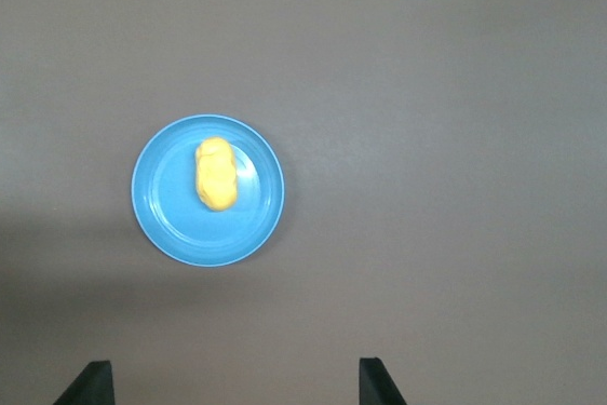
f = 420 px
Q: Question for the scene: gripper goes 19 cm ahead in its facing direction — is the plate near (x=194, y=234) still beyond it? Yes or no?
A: Yes
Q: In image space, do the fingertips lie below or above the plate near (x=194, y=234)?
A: The fingertips appear below the plate near (x=194, y=234) in the camera image.
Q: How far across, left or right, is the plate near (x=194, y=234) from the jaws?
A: Approximately 3.1 in to the left.
